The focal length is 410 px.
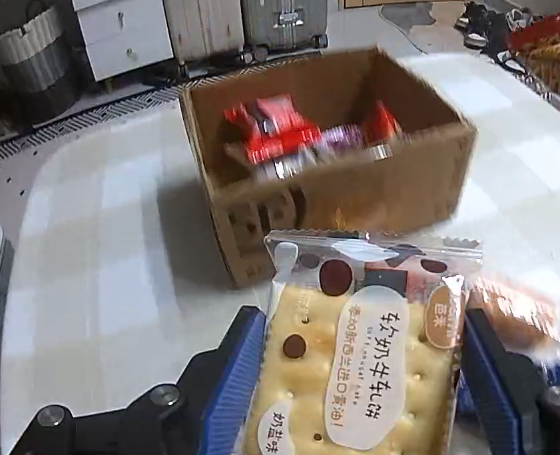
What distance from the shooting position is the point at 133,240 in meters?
0.440

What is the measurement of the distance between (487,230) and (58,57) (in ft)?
7.057

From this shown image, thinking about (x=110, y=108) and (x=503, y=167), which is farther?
(x=110, y=108)

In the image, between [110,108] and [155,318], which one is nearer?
[155,318]

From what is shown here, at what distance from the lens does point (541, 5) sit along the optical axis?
227.2cm

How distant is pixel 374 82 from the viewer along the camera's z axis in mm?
434

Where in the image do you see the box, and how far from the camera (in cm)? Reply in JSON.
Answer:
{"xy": [334, 164], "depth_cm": 28.3}

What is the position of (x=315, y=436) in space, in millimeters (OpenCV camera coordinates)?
(8, 58, 102)

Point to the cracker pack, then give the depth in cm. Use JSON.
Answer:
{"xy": [361, 372], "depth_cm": 10.6}

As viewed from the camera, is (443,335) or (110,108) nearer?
(443,335)

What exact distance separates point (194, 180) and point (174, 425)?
43.8 cm

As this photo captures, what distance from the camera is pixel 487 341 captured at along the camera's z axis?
9.2cm

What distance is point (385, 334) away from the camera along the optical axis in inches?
4.34

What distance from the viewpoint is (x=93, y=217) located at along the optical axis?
47.6 cm

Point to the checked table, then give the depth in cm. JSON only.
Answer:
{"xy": [107, 271], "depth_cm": 41.3}

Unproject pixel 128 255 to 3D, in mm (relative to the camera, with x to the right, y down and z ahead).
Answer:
(-167, 31, 426)

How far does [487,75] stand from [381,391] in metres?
0.695

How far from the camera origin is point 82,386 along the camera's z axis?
32.2cm

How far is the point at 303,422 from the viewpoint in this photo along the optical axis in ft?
0.344

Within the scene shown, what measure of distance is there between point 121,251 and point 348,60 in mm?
322
